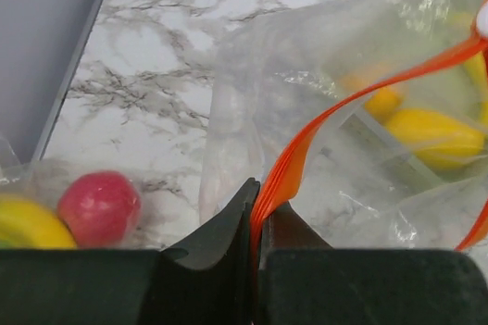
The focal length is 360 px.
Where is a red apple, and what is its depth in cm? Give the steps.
Position in the image: (100, 205)
Edges: (80, 178), (121, 238)
Size in pixels = sqrt((121 - 80)^2 + (238 - 178)^2) = 73 px
Real size ≈ 7.4 cm
Depth = focal length * real size / size in pixels = 360 * 7.4 / 73 = 36.5 cm
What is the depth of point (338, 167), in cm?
44.7
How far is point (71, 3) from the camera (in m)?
0.525
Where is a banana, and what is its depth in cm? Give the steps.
Position in the image: (18, 217)
Edges: (20, 240), (37, 203)
Size in pixels = sqrt((37 - 20)^2 + (240 - 203)^2) = 41 px
Real size ≈ 3.7 cm
Depth = focal length * real size / size in pixels = 360 * 3.7 / 41 = 32.5 cm
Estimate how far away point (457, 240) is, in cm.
41.3
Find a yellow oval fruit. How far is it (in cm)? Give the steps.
Position in the image: (445, 143)
Edges: (390, 117), (472, 158)
Size in pixels = sqrt((472 - 390)^2 + (158 - 117)^2) = 92 px
Real size ≈ 9.8 cm
Depth = focal length * real size / size in pixels = 360 * 9.8 / 92 = 38.3 cm
